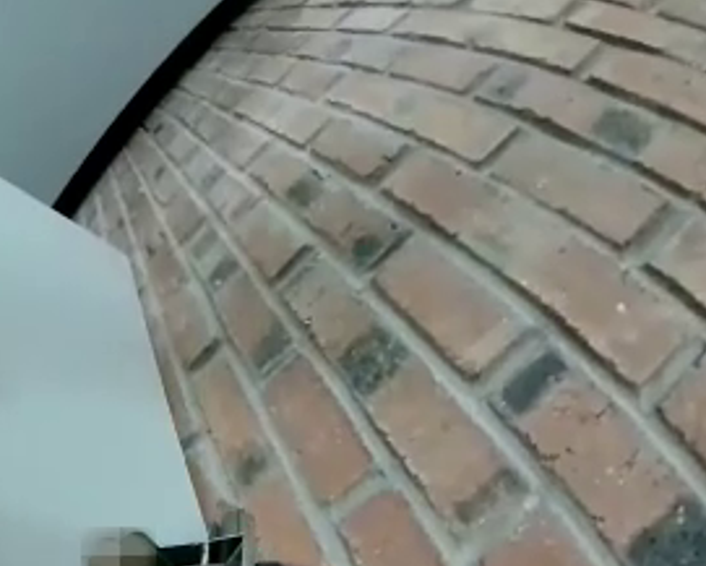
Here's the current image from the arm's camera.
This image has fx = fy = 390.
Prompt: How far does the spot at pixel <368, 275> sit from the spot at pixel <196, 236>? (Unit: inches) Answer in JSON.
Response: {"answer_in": 9.9}

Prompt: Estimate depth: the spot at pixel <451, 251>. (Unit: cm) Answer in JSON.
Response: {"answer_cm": 27.2}

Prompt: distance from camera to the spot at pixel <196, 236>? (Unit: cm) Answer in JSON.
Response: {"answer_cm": 44.5}

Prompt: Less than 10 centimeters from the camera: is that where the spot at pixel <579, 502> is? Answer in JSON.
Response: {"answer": false}

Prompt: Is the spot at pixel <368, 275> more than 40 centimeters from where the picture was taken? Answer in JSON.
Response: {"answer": false}

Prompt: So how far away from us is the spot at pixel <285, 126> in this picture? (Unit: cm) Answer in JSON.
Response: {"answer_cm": 46.3}

